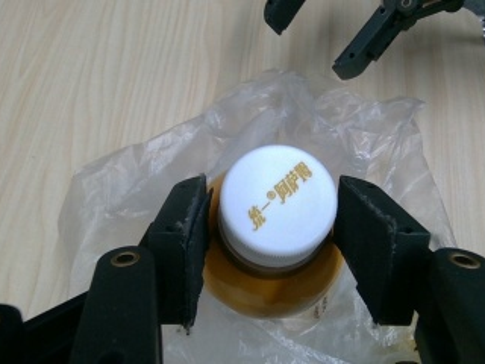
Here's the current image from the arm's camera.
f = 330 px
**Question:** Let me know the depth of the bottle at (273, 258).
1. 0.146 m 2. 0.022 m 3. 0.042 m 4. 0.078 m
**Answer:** 4.

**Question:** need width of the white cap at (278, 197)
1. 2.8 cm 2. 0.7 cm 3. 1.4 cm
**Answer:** 1.

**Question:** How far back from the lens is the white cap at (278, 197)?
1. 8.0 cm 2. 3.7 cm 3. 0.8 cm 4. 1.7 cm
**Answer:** 1.

